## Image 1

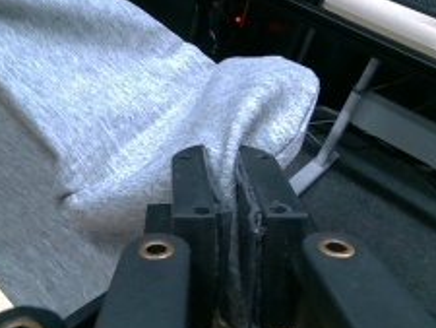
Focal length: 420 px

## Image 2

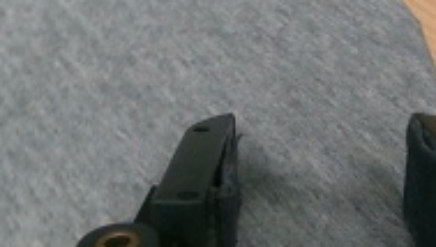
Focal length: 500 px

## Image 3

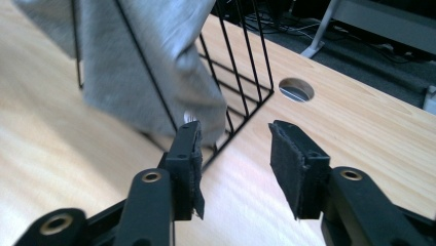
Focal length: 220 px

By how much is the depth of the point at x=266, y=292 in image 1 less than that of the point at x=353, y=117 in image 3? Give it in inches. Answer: 8 in
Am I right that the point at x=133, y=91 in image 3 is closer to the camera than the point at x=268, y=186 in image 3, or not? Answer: yes
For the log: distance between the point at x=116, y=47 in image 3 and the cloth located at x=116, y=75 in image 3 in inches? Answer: around 1 in
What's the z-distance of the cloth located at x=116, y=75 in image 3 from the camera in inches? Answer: around 7 in
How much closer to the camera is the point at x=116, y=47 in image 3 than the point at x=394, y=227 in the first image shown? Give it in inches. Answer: 58 in
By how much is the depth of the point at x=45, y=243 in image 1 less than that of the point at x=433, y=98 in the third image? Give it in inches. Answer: 43 in
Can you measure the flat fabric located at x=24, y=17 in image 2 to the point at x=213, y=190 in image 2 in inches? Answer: around 4 in
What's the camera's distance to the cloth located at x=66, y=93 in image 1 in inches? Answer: around 7 in
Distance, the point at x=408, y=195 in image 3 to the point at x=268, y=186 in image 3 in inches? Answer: around 6 in
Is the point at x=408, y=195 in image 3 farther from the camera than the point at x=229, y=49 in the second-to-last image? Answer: yes
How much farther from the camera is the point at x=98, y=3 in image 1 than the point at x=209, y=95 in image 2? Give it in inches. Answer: 3 in
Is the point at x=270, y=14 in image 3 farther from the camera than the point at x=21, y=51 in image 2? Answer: yes
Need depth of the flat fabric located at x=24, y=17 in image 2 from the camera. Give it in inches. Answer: around 5 in
